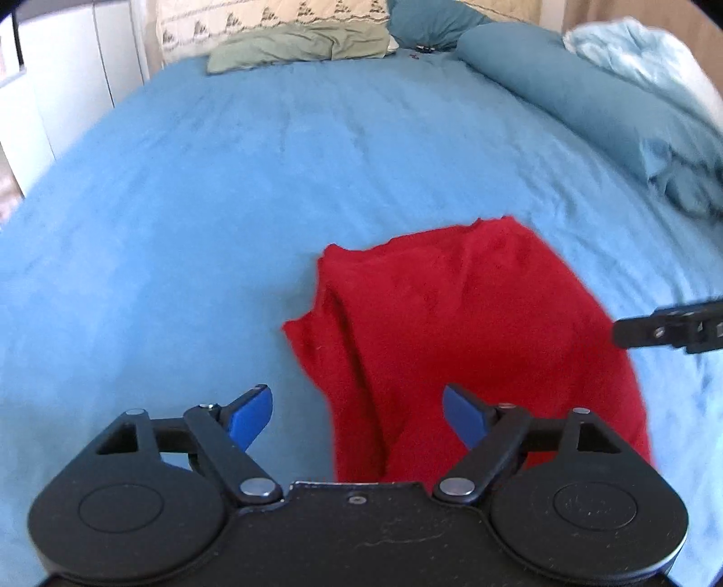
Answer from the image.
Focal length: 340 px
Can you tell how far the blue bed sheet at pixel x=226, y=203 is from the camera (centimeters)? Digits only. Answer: 33.5
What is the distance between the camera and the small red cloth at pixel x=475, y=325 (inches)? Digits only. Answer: 9.1
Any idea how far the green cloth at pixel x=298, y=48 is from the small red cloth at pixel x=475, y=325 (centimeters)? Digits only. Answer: 107.9
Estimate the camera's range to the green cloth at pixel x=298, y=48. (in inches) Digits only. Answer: 32.3
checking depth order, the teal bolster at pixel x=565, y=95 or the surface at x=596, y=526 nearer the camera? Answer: surface at x=596, y=526
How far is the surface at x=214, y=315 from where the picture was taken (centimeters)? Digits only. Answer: 24.4
